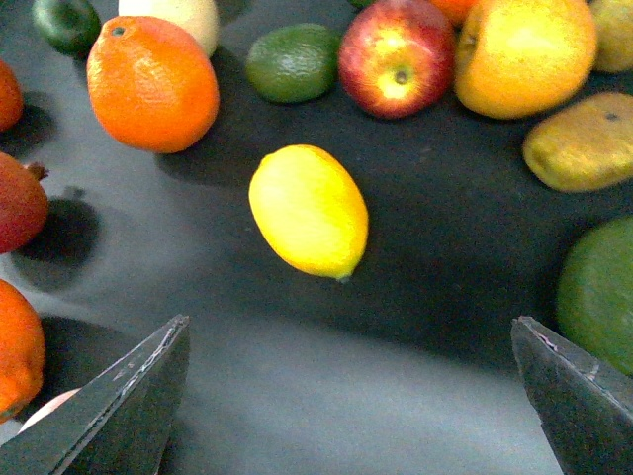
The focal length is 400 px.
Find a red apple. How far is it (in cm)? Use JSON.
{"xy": [397, 53], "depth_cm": 26.2}
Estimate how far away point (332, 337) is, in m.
0.249
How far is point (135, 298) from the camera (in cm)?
28.6
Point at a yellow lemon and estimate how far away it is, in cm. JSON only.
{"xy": [309, 208], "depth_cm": 22.3}
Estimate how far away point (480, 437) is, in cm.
21.2
